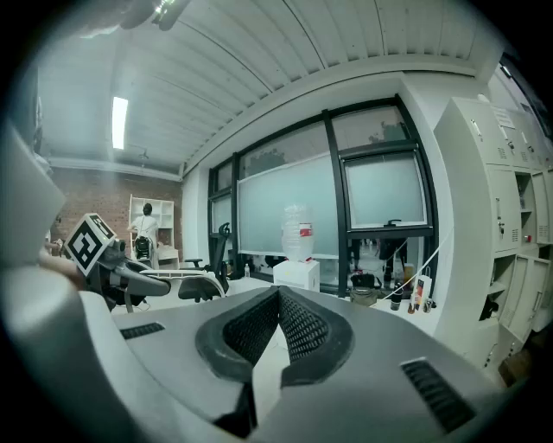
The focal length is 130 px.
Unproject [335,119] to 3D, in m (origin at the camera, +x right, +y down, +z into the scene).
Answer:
(0.713, -1.307, 1.317)

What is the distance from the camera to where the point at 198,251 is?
2395mm

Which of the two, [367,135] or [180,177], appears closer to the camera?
[367,135]

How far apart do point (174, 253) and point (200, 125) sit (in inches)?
102.45

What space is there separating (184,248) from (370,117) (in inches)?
169.72

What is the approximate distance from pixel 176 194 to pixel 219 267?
2.785 meters

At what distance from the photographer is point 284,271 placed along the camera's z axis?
0.953m

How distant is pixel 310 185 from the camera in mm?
1508

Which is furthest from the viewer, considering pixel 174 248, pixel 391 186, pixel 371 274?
pixel 174 248

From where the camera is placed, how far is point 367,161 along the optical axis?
3.786 feet

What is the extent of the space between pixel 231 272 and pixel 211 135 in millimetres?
2504

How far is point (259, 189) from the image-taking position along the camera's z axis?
6.393 feet

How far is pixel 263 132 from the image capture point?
5.817 ft

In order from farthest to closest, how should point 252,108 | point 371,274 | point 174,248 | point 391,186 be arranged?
point 174,248 → point 252,108 → point 371,274 → point 391,186

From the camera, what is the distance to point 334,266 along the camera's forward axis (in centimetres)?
143.0

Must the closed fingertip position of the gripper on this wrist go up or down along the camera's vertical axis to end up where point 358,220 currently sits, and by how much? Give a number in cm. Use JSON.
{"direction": "up", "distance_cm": 8.4}

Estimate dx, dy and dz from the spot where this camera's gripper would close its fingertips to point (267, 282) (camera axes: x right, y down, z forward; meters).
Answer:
(-0.164, 0.805, 1.677)

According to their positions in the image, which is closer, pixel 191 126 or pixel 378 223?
pixel 378 223

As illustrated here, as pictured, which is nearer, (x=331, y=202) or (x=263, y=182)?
(x=331, y=202)

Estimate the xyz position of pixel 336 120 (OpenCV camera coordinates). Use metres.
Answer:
(0.721, -1.290, 1.313)

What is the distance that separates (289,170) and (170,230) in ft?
10.256

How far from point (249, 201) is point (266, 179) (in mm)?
460

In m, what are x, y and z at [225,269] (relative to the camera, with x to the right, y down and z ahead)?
(-0.666, 0.570, 1.485)

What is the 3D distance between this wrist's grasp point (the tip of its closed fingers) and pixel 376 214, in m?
1.416

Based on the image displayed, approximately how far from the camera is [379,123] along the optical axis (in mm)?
1042

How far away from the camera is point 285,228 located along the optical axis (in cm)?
99.6

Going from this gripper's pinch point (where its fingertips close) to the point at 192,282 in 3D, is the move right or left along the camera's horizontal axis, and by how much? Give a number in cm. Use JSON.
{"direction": "left", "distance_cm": 105.9}
